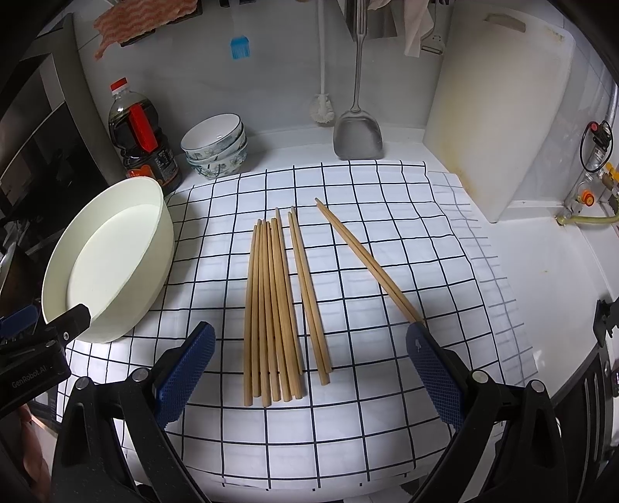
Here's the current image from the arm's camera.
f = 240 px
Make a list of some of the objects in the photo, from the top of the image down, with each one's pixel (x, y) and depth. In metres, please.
- white brush: [321, 111], 0.393 m
- soy sauce bottle: [134, 129], 0.274 m
- metal spatula: [357, 136], 0.370 m
- ceramic bowl: [210, 137], 0.356 m
- ceramic bowl: [236, 146], 0.351 m
- ceramic bowl: [229, 165], 0.366 m
- wooden chopstick: [406, 307], 0.258 m
- wooden chopstick: [320, 348], 0.238 m
- wooden chopstick: [289, 350], 0.235 m
- wooden chopstick: [272, 358], 0.230 m
- wooden chopstick: [256, 386], 0.215 m
- wooden chopstick: [248, 394], 0.211 m
- wooden chopstick: [286, 396], 0.210 m
- wooden chopstick: [266, 401], 0.208 m
- checkered cloth: [375, 419], 0.193 m

